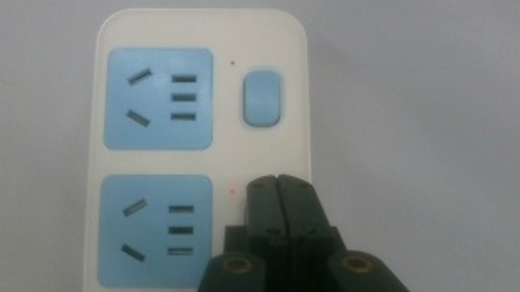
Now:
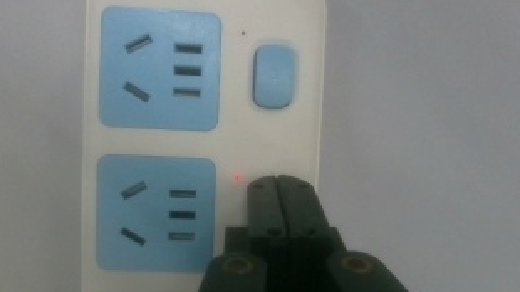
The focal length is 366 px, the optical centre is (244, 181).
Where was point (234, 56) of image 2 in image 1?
[224, 82]
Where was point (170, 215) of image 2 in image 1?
[169, 231]
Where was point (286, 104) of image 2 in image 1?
[275, 122]
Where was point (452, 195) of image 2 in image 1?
[454, 212]
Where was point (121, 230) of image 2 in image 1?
[122, 247]
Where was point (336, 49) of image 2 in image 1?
[323, 81]
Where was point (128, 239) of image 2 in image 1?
[128, 255]
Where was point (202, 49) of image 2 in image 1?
[196, 78]
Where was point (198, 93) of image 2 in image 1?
[194, 116]
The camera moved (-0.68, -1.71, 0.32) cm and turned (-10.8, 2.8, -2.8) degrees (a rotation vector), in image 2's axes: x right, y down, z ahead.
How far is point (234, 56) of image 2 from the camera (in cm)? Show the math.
In image 1: (224, 82)
Lens distortion: small
Without the rotation = (224, 82) rotated by (10.8, -2.8, 2.8) degrees = (211, 1)
Disparity in y = 1 - 56 = -55 px
Pixels from centre = 1 - 181 = -180 px
Depth = (focal length · move down - pixels from centre · move ahead) / disparity = (366 · (-1.71) - (-180) · 0.32) / (-55) = (-625.86 - (-57.6)) / (-55) = -568.26 / (-55) = 10.3 cm
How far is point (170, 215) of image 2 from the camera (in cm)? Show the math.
In image 1: (169, 231)
Lens distortion: small
Without the rotation = (169, 231) rotated by (10.8, -2.8, 2.8) degrees = (150, 158)
Disparity in y = 158 - 215 = -57 px
Pixels from centre = 158 - 181 = -23 px
Depth = (focal length · move down - pixels from centre · move ahead) / disparity = (366 · (-1.71) - (-23) · 0.32) / (-57) = (-625.86 - (-7.36)) / (-57) = -618.5 / (-57) = 10.9 cm
